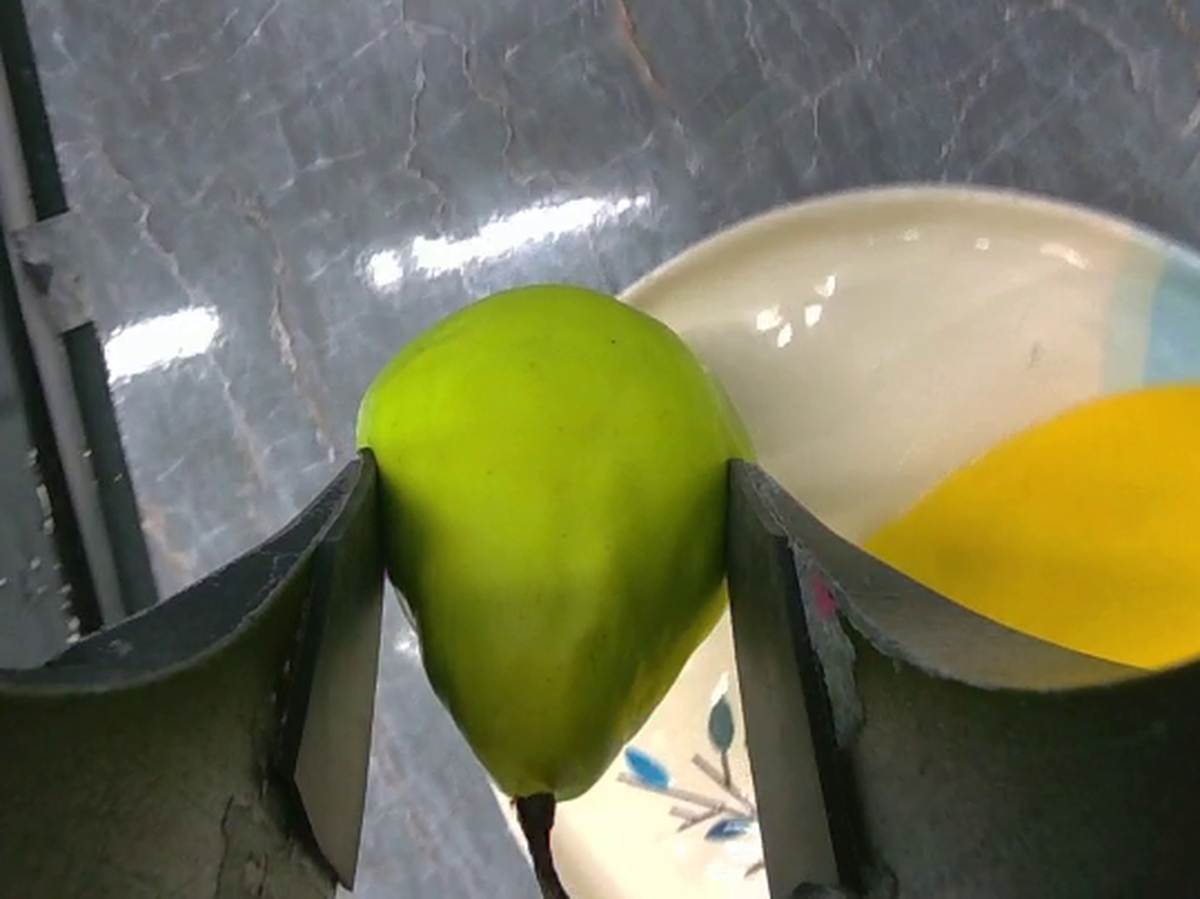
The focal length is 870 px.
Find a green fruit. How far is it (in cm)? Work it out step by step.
Location: (551, 437)
Edge pixels: (440, 326), (670, 683)
Size in the image = √((670 − 440)² + (683 − 326)²) = 425 px
Real size ≈ 7.0 cm
Distance = focal length × real size / size in the image = 870 × 7.0 / 425 = 14.3 cm
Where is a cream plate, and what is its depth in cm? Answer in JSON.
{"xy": [887, 330], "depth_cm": 19.3}
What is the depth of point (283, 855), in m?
0.083
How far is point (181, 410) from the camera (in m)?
0.259
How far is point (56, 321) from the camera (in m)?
0.279
